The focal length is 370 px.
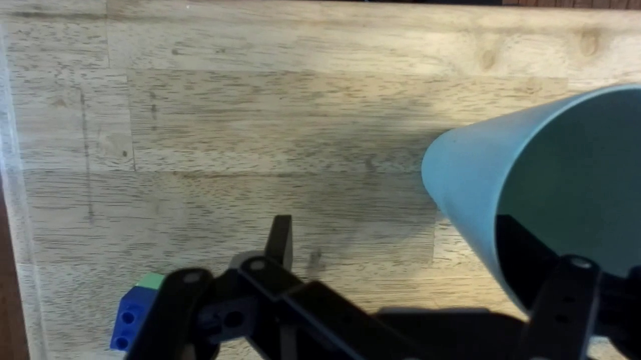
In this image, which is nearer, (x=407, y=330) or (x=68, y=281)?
(x=407, y=330)

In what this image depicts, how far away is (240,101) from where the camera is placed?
23.2cm

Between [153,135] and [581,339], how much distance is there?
233 millimetres

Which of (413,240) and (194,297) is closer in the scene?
(194,297)

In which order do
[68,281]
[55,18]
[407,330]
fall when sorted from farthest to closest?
[68,281], [55,18], [407,330]

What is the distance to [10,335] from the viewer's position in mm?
1218

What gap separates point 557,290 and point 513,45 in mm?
193

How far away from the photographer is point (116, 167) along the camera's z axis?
0.23 metres

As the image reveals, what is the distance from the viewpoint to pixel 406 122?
241 millimetres

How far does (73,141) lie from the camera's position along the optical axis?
23.1 cm

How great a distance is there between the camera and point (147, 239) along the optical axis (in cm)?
24.4

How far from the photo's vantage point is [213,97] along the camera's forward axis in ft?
0.76

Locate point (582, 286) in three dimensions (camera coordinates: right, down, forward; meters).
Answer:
(0.069, 0.028, 0.097)

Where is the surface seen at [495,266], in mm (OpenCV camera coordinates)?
(61, 30, 130)

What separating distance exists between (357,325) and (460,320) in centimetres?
2.9

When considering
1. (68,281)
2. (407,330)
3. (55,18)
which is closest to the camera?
(407,330)

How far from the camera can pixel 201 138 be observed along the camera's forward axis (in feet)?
0.77

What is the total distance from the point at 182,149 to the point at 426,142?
0.16m

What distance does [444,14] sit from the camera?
23.1cm

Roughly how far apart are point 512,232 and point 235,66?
179mm

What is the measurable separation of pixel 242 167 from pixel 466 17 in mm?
172

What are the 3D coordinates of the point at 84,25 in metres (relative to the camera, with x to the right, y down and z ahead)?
(-0.142, -0.094, 0.220)

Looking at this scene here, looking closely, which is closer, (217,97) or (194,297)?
(194,297)
